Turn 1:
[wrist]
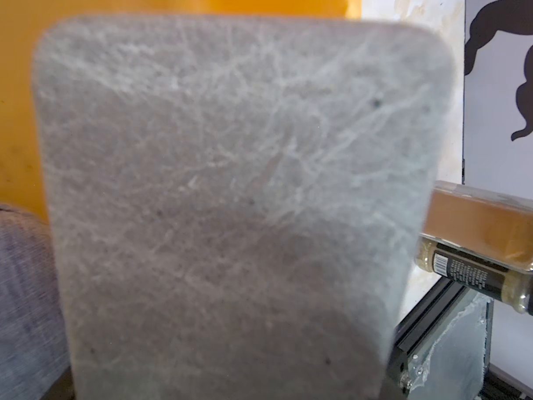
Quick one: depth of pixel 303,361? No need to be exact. about 69 millimetres
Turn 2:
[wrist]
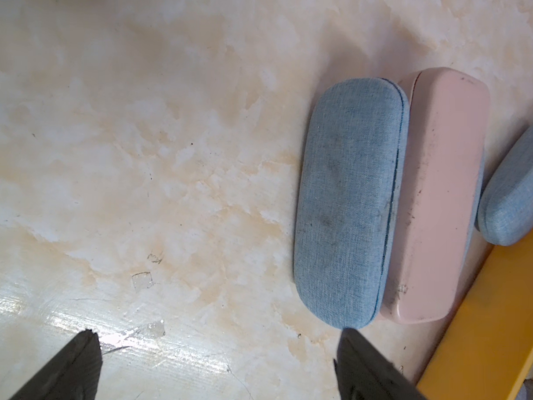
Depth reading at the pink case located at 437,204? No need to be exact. about 218 millimetres
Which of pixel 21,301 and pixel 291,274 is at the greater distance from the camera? pixel 291,274
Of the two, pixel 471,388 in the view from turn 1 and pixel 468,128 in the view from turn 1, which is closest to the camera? pixel 468,128 in the view from turn 1
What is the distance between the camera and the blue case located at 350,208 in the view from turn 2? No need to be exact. about 198 millimetres
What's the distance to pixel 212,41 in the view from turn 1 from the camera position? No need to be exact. about 46 millimetres
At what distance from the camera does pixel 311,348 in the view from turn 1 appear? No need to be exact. about 68 millimetres
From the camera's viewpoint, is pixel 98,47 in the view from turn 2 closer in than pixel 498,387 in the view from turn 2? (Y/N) Y
